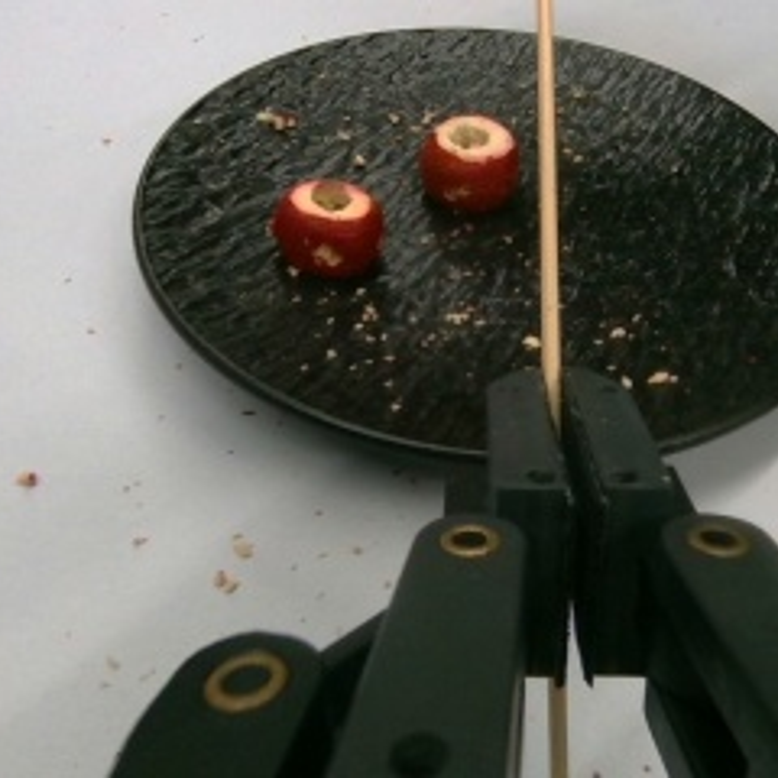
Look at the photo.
| width of the red cored fruit at (329, 215) in scene (m) | 0.029 |
